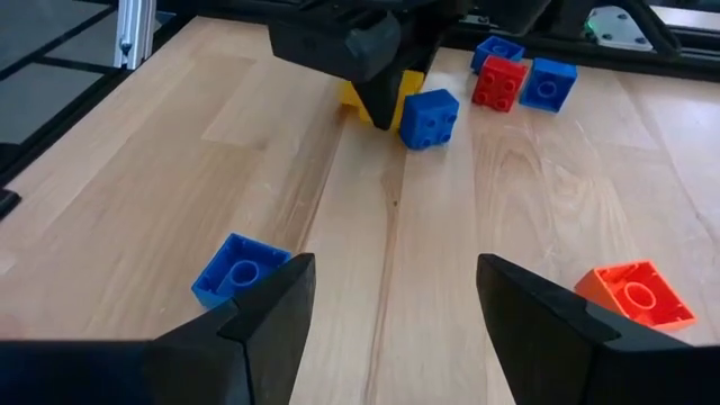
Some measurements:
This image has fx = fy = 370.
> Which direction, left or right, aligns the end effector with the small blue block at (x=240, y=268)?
left
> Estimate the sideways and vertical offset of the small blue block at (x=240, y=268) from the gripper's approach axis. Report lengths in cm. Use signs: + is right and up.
-6.5, -2.9
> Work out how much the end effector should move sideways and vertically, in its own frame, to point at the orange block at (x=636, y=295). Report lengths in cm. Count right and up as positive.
11.7, -4.3
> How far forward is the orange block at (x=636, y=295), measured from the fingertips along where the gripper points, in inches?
1.8
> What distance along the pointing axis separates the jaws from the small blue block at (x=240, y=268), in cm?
4.7
